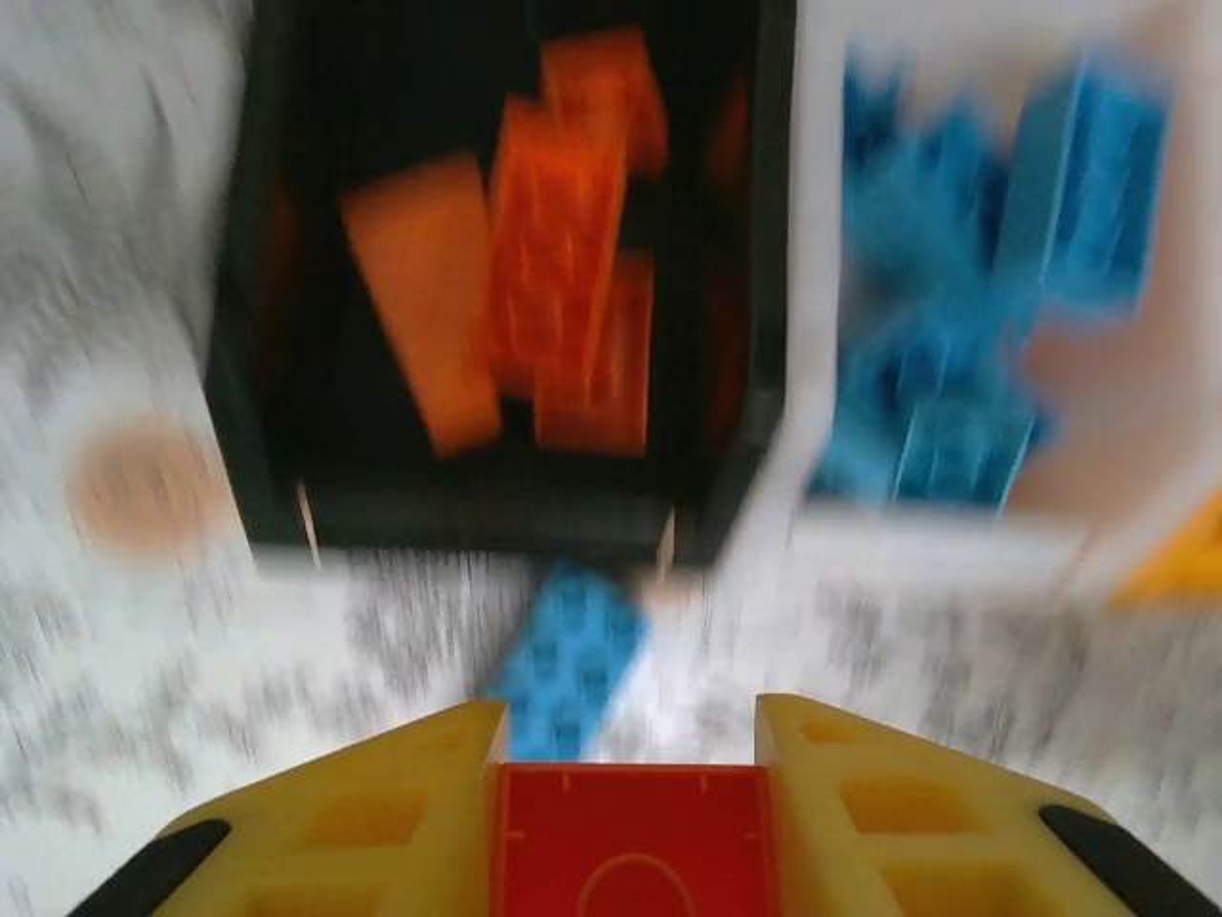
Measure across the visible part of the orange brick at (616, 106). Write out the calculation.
Actual size ~ 3.1 cm
Edge pixels: (562, 116), (661, 98)
Size in the image = sqrt((661 - 562)**2 + (116 - 98)**2) = 101 px
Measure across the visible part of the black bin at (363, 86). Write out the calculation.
Actual size ~ 11.7 cm
Edge pixels: (217, 267), (786, 284)
Size in the image = sqrt((786 - 217)**2 + (284 - 267)**2) = 569 px
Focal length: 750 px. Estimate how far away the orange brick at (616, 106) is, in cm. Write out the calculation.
Distance = focal length * actual size / size in the image = 750 * 3.1 / 101 = 23.0 cm
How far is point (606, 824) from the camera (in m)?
0.078
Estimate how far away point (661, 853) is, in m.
0.077
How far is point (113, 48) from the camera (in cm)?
22.0
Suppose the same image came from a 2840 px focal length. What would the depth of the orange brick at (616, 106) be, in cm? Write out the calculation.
Distance = focal length * actual size / size in the image = 2840 * 3.1 / 101 = 87.2 cm
